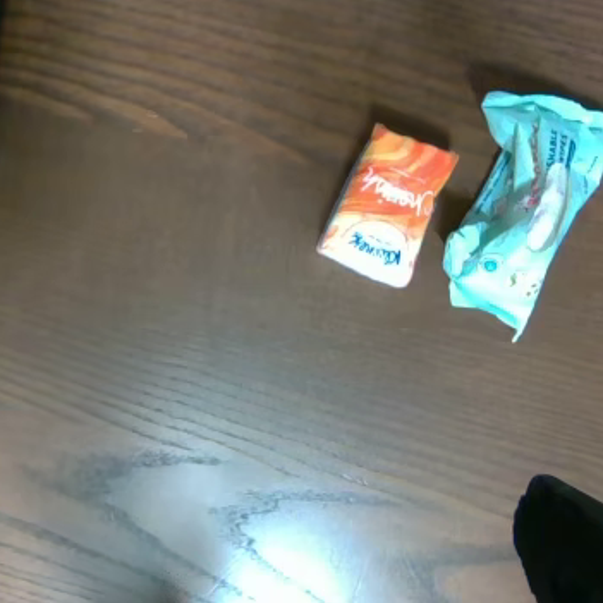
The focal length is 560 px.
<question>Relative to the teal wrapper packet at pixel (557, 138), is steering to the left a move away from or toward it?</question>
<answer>Away from</answer>
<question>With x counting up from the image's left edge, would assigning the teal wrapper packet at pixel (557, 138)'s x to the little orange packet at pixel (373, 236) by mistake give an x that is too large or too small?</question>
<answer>Too large</answer>
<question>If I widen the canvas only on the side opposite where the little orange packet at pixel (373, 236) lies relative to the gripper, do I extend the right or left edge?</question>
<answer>Left</answer>
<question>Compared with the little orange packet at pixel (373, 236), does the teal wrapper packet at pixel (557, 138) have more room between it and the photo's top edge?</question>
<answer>No</answer>
